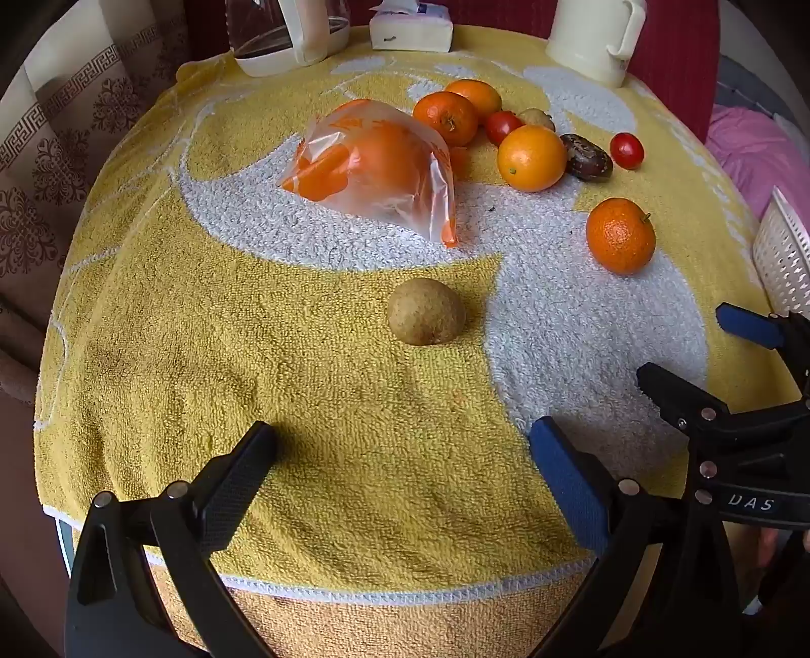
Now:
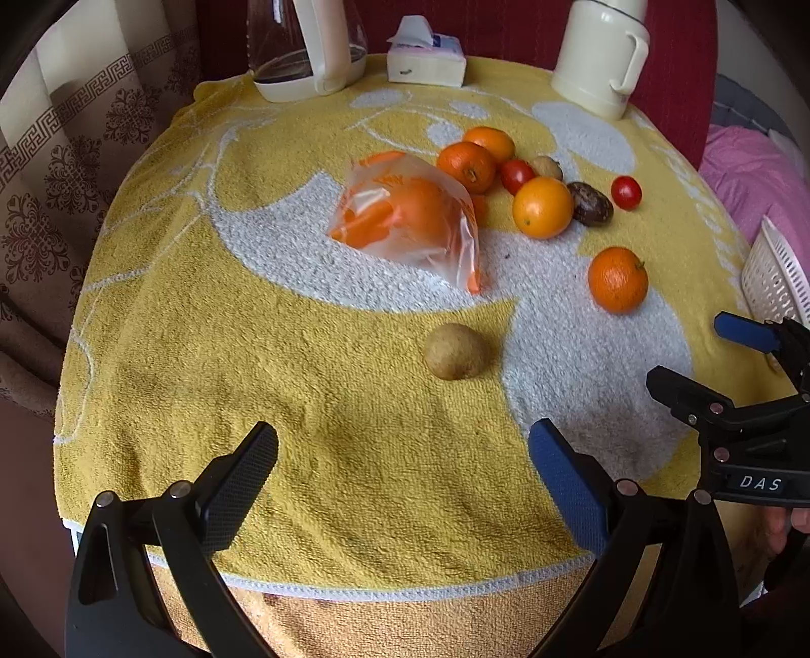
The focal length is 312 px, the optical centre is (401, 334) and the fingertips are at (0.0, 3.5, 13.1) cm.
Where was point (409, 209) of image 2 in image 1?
[370, 154]
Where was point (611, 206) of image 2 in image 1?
[610, 161]
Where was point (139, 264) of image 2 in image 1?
[113, 243]
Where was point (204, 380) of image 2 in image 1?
[162, 353]
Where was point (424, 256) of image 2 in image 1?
[391, 207]
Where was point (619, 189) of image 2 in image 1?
[619, 146]
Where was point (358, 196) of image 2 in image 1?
[312, 142]
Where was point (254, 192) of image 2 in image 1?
[225, 161]
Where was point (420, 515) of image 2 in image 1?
[382, 507]
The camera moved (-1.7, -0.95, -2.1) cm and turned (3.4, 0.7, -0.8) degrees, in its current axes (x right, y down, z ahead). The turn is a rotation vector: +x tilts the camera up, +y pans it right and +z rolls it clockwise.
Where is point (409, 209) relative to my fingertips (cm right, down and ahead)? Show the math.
Same point in image 1: (370, 154)
Lens distortion: too large to triangulate
Depth by eye ≈ 13.1 cm
Right of the camera ≈ 0.3 cm
Down from the camera ≈ -5.5 cm
Offset = (right, down, depth) - fingertips = (0.3, -5.5, 13.1) - (0.0, 3.5, 13.1) = (0.3, -9.0, 0.0) cm
Between the fingers? no
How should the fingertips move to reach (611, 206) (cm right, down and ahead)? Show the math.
Same point in image 1: (610, 161)
Lens distortion: too large to triangulate
Depth by eye ≈ 17.6 cm
Right of the camera ≈ 15.4 cm
Down from the camera ≈ -9.3 cm
Offset = (right, down, depth) - fingertips = (15.4, -9.3, 17.6) - (0.0, 3.5, 13.1) = (15.4, -12.8, 4.5) cm
Between the fingers? no
